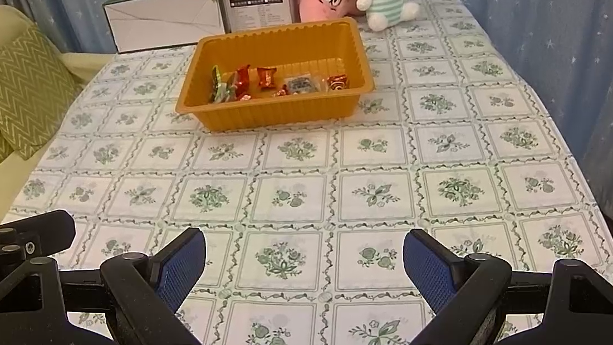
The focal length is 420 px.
Question: Set the gripper width for the orange tray: how wide is it? A rough figure will do.
Answer: Roughly 0.27 m

Question: How far into the scene is the orange tray, counting from the camera? A rough figure will do.
Answer: Roughly 0.71 m

Question: Distance from the zigzag cushion at 25,89 to the orange tray at 316,48? A rough figure will do.
Answer: Roughly 1.10 m

